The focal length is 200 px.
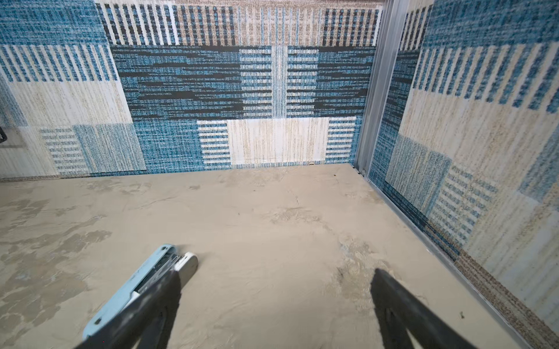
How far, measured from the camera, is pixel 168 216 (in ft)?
1.109

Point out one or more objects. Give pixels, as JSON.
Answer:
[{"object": "stapler", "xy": [142, 287]}]

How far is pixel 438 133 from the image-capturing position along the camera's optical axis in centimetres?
32.9

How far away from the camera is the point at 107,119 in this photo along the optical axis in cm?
44.2

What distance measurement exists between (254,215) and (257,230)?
37mm

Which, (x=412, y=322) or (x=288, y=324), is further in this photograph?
(x=288, y=324)

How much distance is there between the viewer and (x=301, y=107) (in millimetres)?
478

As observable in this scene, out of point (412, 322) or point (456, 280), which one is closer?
point (412, 322)

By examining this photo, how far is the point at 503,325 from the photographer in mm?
206

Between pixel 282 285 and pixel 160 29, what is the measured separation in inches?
18.82

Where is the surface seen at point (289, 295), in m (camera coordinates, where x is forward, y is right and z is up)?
(0.227, 0.015, -0.133)

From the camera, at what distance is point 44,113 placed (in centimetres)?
42.2

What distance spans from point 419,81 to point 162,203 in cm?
51.9

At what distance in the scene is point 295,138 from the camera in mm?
510

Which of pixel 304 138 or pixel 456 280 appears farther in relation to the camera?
pixel 304 138

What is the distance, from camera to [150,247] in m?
0.282

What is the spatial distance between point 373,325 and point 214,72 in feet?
1.569

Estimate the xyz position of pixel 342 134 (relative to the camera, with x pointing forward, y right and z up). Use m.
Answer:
(0.517, 0.173, 0.093)
